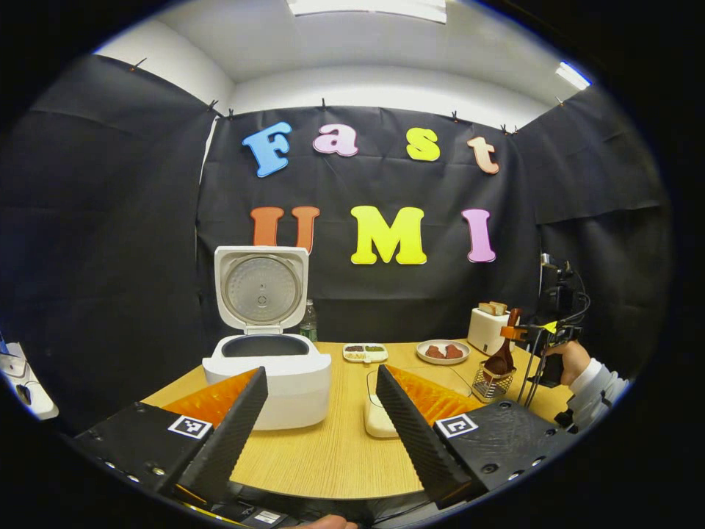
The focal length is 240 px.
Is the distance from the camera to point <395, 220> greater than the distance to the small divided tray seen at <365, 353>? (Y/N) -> Y.
